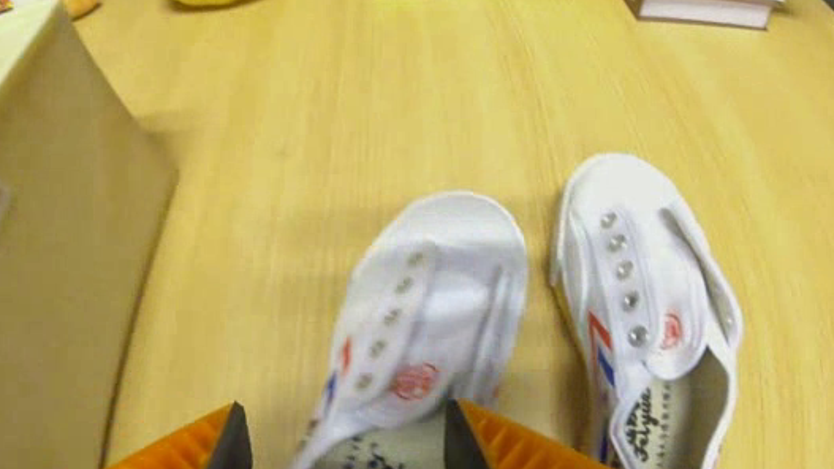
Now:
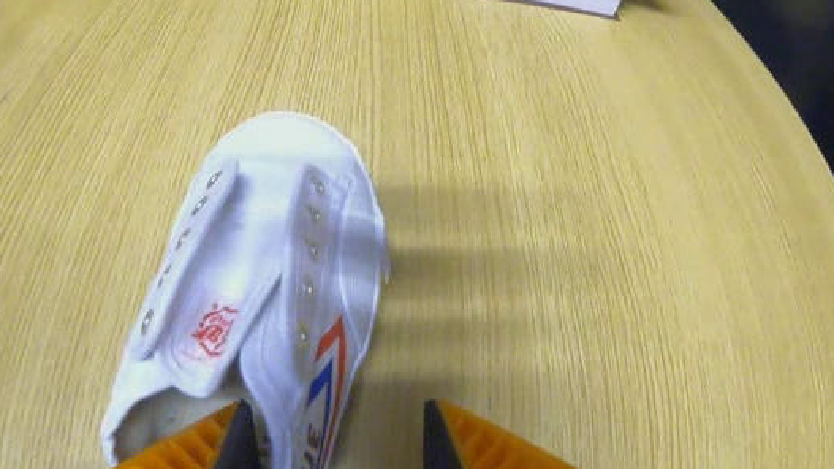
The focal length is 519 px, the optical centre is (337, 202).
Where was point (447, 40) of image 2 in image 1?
[661, 66]
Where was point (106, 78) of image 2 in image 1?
[392, 126]
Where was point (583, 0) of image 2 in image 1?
[741, 17]
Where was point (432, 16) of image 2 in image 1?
[640, 44]
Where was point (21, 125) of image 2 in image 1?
[320, 179]
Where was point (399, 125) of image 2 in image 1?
[665, 153]
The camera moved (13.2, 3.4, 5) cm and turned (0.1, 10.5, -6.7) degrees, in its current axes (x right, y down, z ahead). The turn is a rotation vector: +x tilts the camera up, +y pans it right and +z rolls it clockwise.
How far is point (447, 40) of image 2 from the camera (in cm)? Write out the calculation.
Match in image 1: (661, 66)
Lens distortion: too large to triangulate
Estimated depth ≈ 34.1 cm
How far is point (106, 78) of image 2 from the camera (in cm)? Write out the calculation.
Match in image 1: (392, 126)
Lens distortion: too large to triangulate
Estimated depth ≈ 31.2 cm
